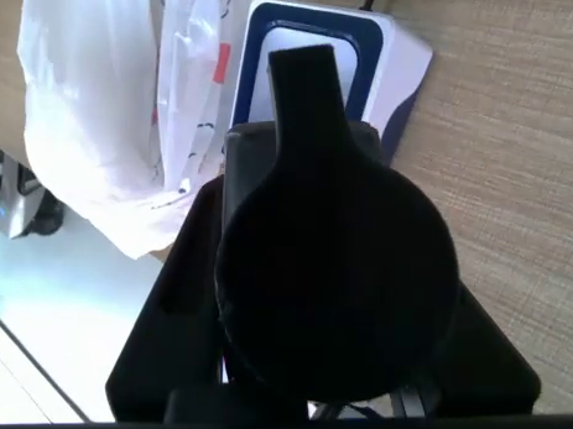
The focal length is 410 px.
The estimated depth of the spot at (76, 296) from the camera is 1.777 meters.
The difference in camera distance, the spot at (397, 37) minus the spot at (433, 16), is -0.038 meters.
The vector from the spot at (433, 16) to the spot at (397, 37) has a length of 0.057 meters.
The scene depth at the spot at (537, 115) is 0.223 meters.
